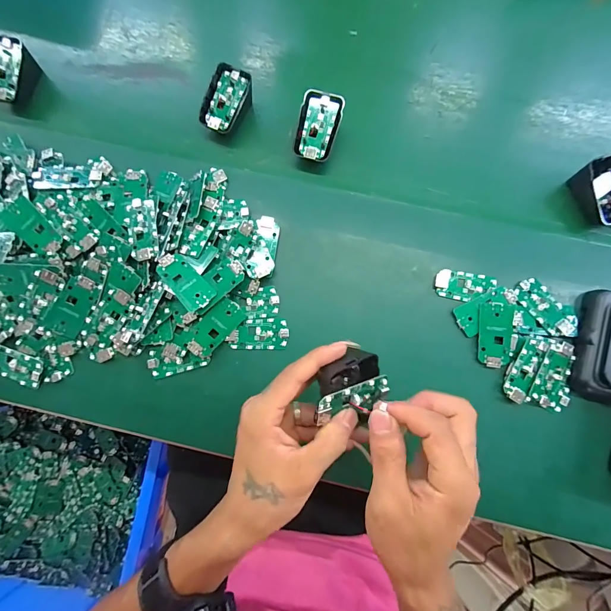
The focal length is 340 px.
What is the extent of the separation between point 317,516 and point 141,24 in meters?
0.68

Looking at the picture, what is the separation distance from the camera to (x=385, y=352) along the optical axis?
1.163 ft

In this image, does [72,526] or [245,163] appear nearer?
[245,163]

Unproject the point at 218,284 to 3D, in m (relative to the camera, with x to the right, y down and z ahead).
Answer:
(-0.087, -0.021, 0.340)

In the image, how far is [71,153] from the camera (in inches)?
14.82

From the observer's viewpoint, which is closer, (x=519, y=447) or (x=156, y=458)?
(x=519, y=447)

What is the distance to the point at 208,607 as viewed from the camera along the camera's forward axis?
0.820 ft

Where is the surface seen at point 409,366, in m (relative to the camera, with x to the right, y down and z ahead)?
(0.108, 0.063, 0.353)

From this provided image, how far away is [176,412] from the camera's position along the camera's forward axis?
1.143ft

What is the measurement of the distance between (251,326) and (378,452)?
0.580 ft

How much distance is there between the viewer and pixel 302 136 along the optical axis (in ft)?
1.23

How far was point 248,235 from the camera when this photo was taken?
0.34m

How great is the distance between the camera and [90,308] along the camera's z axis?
1.111 ft

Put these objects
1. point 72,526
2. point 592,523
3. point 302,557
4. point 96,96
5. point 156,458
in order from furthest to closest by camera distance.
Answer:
point 72,526, point 156,458, point 96,96, point 302,557, point 592,523

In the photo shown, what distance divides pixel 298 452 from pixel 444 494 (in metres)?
0.09

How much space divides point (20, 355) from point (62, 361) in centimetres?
3.9

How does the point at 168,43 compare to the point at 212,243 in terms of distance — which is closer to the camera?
the point at 212,243

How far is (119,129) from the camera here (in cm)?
40.8

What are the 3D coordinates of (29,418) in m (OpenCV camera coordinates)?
(-0.550, 0.226, 0.677)

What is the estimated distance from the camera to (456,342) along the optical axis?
34.9 cm

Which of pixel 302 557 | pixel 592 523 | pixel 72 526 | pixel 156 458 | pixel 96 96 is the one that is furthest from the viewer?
pixel 72 526

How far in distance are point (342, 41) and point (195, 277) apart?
50.8cm

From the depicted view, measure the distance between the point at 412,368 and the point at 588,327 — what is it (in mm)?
176
